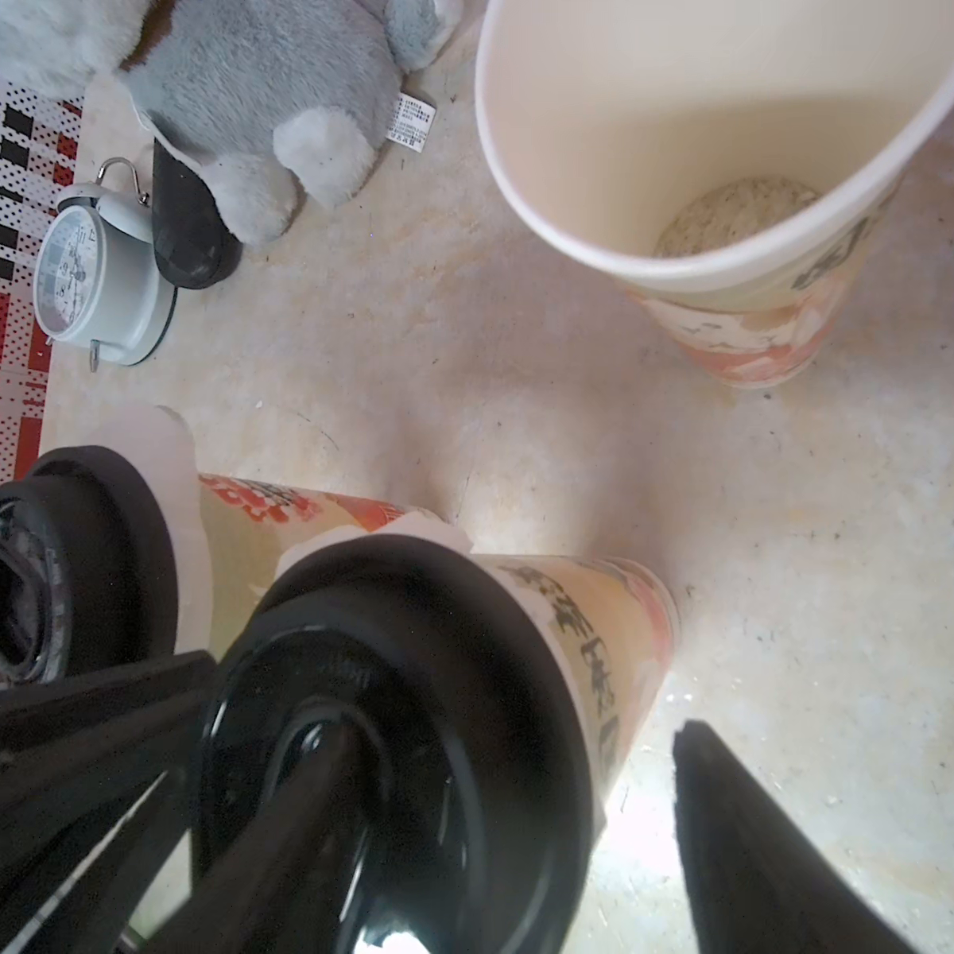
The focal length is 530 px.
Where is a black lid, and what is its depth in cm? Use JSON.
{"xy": [387, 641], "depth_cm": 9.0}
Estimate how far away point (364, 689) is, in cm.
9.3
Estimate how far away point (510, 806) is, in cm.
8.5
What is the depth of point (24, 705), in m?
0.104
